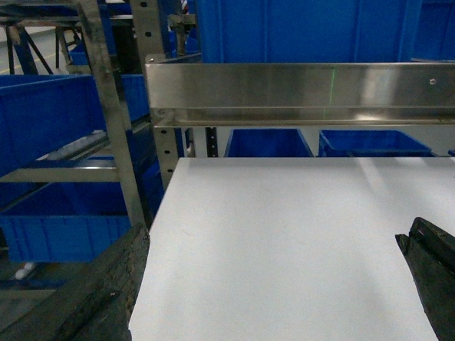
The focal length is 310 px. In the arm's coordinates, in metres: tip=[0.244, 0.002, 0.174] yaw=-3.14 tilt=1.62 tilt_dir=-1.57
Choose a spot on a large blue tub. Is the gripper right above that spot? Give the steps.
Large blue tub: at (307, 15)
Spot straight below the gripper: below the image
Error right in the image ≈ 0.073 m
Error up in the image ≈ 0.426 m
Image right, in the arm's axes = (cos(yaw), sin(yaw)) = (cos(-3.14), sin(-3.14)) = (-1.000, -0.002)
Image up, in the arm's axes = (-sin(yaw), cos(yaw)) = (0.002, -1.000)
Move = error right × image right + error up × image up = 0.073 × (-1.000, -0.002) + 0.426 × (0.002, -1.000) = (-0.072, -0.426) m
New position = tip + move = (0.244, 0.002) + (-0.072, -0.426) = (0.172, -0.424) m
Distance to move = √((-0.072)² + (-0.426)²) = 0.432 m
Lined up (within 0.02 m)? 0.432 ≥ 0.02, so no
